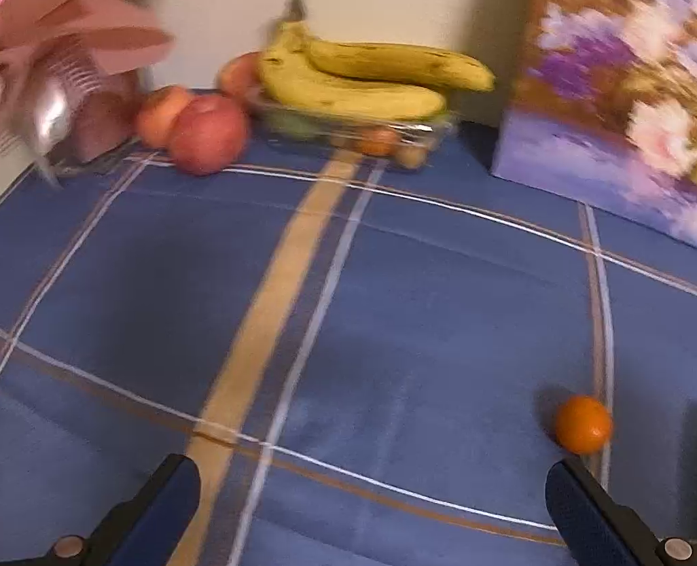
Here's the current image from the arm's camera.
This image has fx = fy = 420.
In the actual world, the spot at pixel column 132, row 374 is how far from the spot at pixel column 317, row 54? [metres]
approx. 0.318 metres
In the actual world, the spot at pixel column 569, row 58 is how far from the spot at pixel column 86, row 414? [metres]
approx. 0.455 metres
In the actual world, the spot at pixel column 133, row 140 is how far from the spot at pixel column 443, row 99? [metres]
approx. 0.330 metres
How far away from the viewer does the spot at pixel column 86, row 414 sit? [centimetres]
approx. 22.5 centimetres
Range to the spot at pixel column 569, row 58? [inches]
approx. 11.1 inches
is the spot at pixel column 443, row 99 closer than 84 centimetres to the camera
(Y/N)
Y
